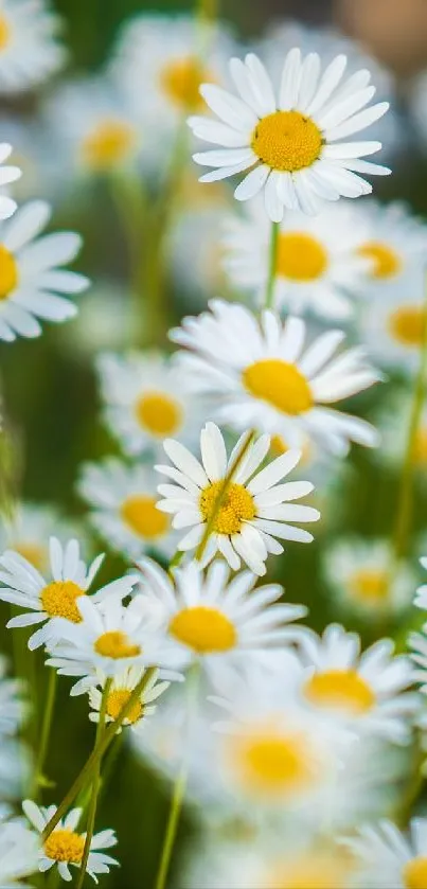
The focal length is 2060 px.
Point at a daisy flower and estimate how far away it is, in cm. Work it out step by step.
Position in the image: (274, 376)
Edge pixels: (173, 330), (376, 433)
Apparent span = sqrt((376 - 173)^2 + (433 - 330)^2) = 228 px
Physical span: about 4.6 cm
Distance = focal length * physical span / apparent span = 2060 * 4.6 / 228 = 41.6 cm
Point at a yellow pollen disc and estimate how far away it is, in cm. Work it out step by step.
Position in the image: (340, 691)
Edge pixels: (305, 683), (374, 699)
Apparent span = sqrt((374 - 305)^2 + (699 - 683)^2) = 71 px
Physical span: about 1.4 cm
Distance = focal length * physical span / apparent span = 2060 * 1.4 / 71 = 40.6 cm
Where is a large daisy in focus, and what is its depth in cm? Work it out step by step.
Position in the image: (292, 134)
Edge pixels: (191, 127), (379, 142)
Apparent span = sqrt((379 - 191)^2 + (142 - 127)^2) = 189 px
Physical span: about 4.1 cm
Distance = focal length * physical span / apparent span = 2060 * 4.1 / 189 = 44.7 cm
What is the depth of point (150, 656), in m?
0.36
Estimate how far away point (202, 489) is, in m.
0.41
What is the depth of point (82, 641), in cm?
37.1
